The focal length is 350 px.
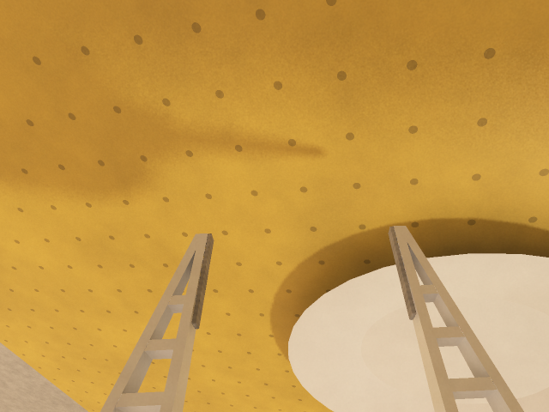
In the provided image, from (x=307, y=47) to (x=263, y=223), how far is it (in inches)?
3.57

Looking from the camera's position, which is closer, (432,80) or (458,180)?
(432,80)

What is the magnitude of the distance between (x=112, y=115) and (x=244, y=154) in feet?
0.202

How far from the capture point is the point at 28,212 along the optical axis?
8.82 inches

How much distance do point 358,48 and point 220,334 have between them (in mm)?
221

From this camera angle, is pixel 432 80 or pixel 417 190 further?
pixel 417 190

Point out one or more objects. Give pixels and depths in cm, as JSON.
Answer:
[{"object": "plate", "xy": [518, 319], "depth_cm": 18.2}]

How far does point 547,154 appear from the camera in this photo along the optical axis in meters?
0.128

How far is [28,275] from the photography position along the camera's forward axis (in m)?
0.272

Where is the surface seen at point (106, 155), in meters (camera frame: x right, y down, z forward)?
(-0.082, -0.025, 0.181)

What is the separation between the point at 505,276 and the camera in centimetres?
15.4

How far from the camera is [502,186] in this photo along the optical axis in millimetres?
141

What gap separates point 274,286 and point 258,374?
0.122 m

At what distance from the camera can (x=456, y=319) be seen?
0.094 meters

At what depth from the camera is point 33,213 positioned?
22.4 centimetres

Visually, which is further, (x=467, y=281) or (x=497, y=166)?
(x=467, y=281)

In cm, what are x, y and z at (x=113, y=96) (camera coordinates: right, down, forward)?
(-6.9, -4.7, 15.9)

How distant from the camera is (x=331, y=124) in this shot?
142 millimetres
